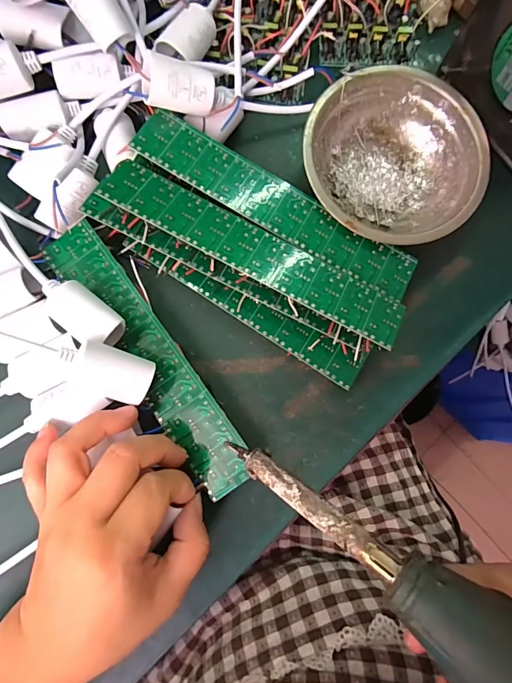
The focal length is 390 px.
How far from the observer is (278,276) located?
242 millimetres

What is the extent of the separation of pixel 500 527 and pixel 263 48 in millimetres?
1187

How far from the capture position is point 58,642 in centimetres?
18.7

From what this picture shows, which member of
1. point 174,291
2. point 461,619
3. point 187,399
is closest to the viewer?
point 461,619

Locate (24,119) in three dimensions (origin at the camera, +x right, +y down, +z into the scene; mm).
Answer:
(-160, -153, 269)

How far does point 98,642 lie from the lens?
0.611 feet

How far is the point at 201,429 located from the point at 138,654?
0.463 ft

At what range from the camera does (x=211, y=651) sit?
313 millimetres

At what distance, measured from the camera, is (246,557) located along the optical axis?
262 mm

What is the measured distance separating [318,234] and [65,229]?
0.560 feet

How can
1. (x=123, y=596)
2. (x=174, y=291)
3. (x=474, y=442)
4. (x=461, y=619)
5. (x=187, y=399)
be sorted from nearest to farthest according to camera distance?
(x=461, y=619)
(x=123, y=596)
(x=187, y=399)
(x=174, y=291)
(x=474, y=442)

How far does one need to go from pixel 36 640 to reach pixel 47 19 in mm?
366

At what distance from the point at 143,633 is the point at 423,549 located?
25.8cm

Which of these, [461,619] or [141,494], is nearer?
[461,619]

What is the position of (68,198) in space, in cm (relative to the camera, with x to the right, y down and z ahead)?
(-12.3, -9.4, 25.5)

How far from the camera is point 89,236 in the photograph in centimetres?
26.5

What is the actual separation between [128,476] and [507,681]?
0.18 meters

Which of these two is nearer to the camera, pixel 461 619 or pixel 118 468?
pixel 461 619

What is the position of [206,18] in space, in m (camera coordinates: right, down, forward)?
(-0.035, -0.232, 0.280)

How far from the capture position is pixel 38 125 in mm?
270

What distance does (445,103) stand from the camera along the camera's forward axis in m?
0.28

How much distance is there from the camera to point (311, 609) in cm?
30.2

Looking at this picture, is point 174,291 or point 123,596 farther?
point 174,291
